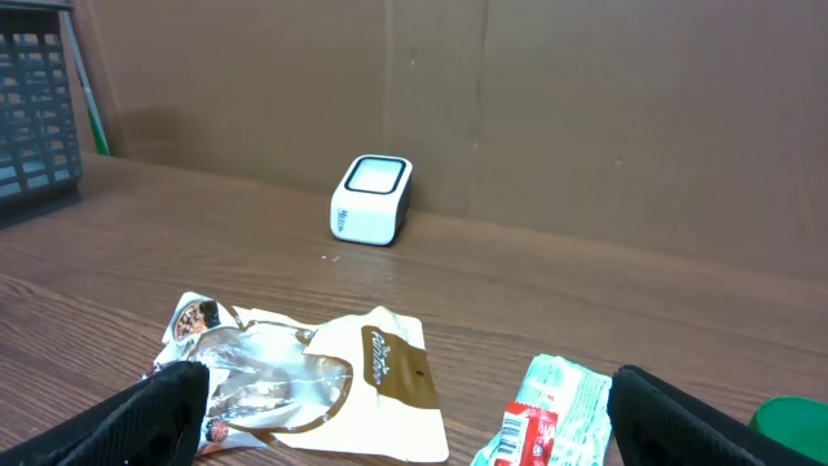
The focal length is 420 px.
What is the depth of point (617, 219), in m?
0.58
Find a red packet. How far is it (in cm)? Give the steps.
Position in the image: (531, 422)
Opposite edges: (501, 433), (551, 445)
Apparent span = sqrt((551 - 501)**2 + (445 - 433)**2) = 51 px
Real span ~ 3.2 cm
Distance = focal length * real span / apparent span = 420 * 3.2 / 51 = 26.4 cm
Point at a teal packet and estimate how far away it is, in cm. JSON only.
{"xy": [564, 388], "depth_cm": 30.4}
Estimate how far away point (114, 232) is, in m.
0.57
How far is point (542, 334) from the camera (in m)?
0.40
